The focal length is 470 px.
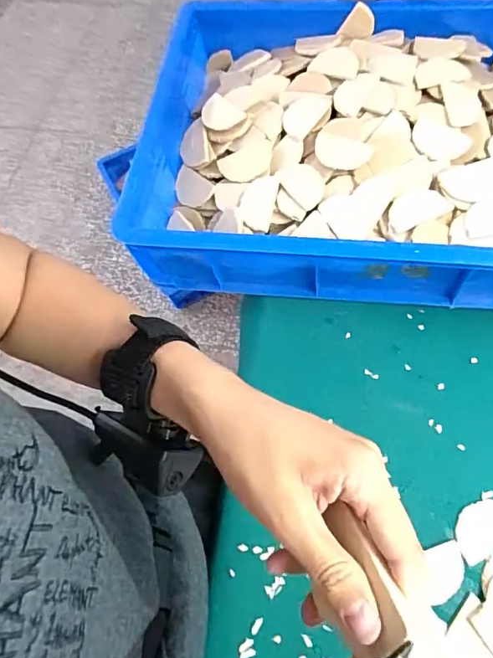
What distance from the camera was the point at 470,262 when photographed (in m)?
0.450

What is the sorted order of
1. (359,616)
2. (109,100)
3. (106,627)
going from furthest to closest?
(109,100)
(106,627)
(359,616)

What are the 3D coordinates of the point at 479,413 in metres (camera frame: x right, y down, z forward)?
(0.257, 0.091, 0.496)

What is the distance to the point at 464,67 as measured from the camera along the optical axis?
570 millimetres

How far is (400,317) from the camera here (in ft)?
1.810

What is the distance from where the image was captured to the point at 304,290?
0.570 m

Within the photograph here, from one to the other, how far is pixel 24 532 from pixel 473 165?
53.6 cm

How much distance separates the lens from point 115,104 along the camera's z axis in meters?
1.865

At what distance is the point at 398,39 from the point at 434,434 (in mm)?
517

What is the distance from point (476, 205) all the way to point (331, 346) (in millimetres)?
225

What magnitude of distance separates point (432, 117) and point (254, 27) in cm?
31.2

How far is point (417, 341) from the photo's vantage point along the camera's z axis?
540 mm

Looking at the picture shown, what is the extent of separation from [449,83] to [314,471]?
56.6 centimetres

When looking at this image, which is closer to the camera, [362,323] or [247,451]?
[247,451]

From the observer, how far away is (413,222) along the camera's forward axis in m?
0.498

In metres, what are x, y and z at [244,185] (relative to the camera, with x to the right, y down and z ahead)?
(0.002, -0.179, 0.574)

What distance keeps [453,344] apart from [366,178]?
0.218 m

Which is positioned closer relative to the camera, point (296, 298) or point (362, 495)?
point (362, 495)

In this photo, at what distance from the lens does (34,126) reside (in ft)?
6.195

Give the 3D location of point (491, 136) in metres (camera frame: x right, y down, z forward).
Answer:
(0.302, -0.237, 0.541)

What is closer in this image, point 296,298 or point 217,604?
point 217,604

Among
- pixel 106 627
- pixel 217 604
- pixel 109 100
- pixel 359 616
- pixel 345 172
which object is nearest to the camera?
pixel 359 616

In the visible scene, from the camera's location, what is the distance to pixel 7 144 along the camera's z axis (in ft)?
6.181
